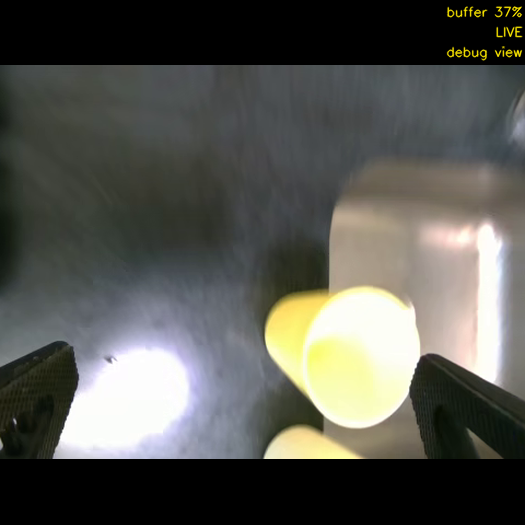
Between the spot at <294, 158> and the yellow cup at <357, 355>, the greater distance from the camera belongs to the spot at <294, 158>.
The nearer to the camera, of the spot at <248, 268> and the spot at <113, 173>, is the spot at <113, 173>.
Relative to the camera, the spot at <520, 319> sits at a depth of 39.9 cm.
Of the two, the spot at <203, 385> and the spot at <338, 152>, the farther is the spot at <338, 152>.
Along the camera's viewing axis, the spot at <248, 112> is 27.8 cm out.
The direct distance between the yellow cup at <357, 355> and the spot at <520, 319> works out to 25.6 cm.
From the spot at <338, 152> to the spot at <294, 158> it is 4.4 cm.
